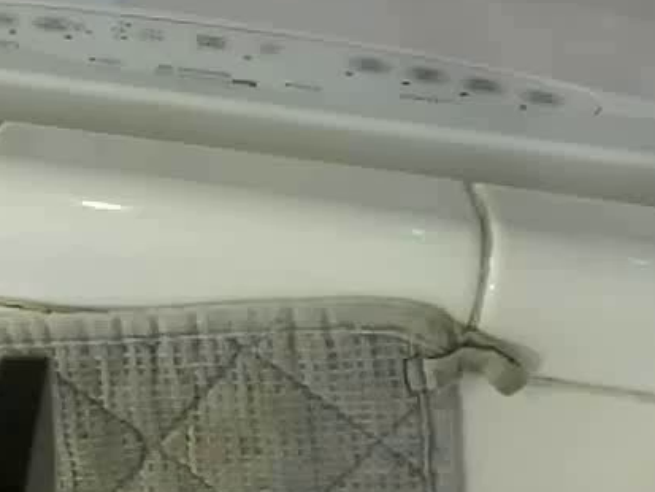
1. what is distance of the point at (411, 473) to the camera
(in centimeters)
36.2 centimeters
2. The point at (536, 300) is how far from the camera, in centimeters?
34.7 centimeters
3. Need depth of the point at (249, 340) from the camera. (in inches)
13.6 inches
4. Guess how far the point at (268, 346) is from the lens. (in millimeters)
345 millimeters
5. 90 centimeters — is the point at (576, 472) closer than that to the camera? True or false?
True
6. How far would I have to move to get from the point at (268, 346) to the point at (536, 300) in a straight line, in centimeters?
7.8 centimeters
